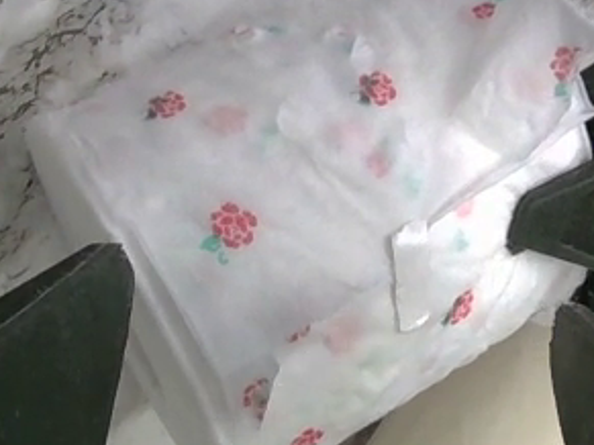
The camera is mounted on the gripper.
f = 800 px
**Question:** quick q: the spot at pixel column 239, row 13 under 70 cm from the cam?
**Answer:** yes

**Question:** how about the spot at pixel column 27, row 315, is it farther than 5 cm from the camera
**Answer:** yes

**Question:** Tell me how far into the scene the spot at pixel column 276, row 256 sits, measured from the camera. Give it in centimetres. Reply in plain English.
**Answer:** It's 17.0 cm away.

